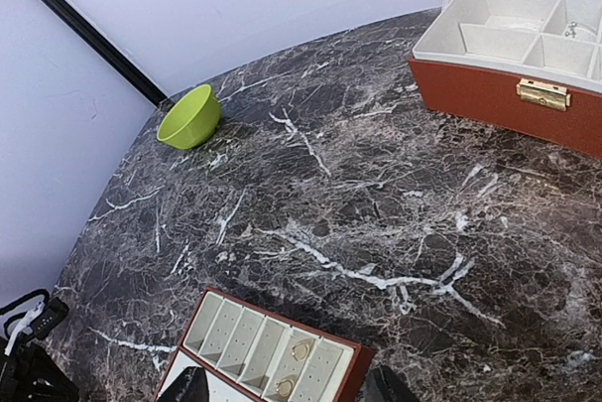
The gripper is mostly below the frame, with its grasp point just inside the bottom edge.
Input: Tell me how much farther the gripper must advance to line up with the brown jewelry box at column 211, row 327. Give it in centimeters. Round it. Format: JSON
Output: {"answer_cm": 13}
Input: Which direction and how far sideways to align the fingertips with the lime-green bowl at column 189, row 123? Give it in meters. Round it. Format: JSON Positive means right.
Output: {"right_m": -0.13}
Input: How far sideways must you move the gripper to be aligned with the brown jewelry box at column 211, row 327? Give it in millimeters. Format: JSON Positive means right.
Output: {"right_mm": -60}
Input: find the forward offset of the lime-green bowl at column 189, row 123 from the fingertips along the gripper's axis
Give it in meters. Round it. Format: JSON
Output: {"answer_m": 0.39}
